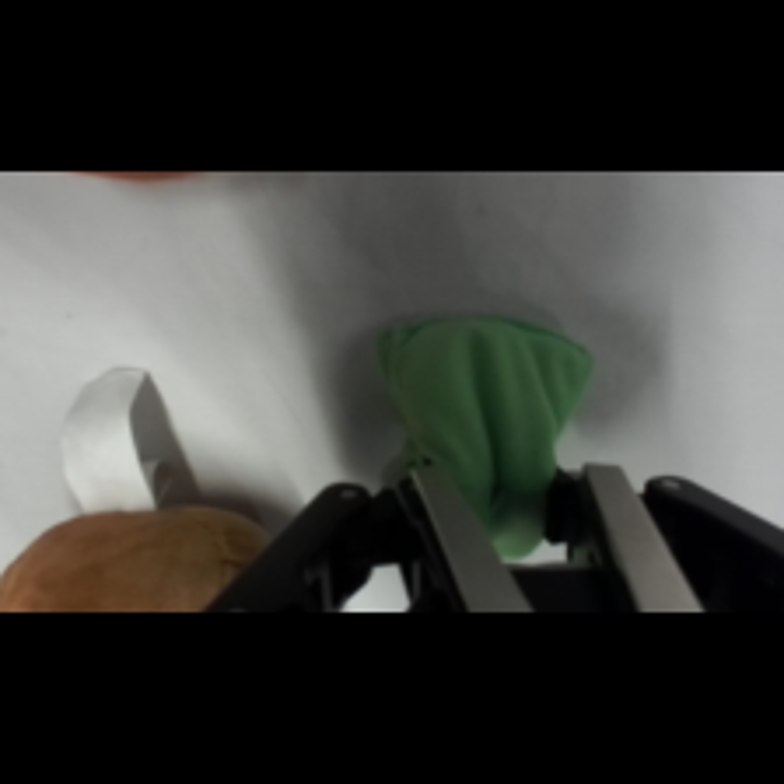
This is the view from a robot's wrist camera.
Interpolating halfway from the green triangle toward the pale curved strip, is the new point to the right or left of where you started?
Left
To find the pale curved strip in a copy of this photo flipped top-to-bottom, should you look on the left or right?
Left
